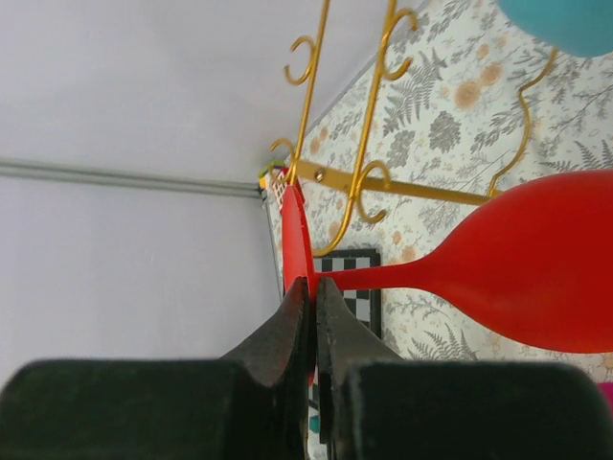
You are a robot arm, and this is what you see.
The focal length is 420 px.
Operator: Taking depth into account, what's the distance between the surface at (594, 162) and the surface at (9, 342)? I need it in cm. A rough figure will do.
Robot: About 97 centimeters, straight-line.
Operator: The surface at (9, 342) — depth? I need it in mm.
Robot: It's roughly 779 millimeters from the lens.
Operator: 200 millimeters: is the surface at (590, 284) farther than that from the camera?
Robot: No
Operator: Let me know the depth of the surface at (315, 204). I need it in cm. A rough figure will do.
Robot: Approximately 89 centimeters.
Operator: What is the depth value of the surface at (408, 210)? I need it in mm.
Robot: Looks like 659 millimeters.
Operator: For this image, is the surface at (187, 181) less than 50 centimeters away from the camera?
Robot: No
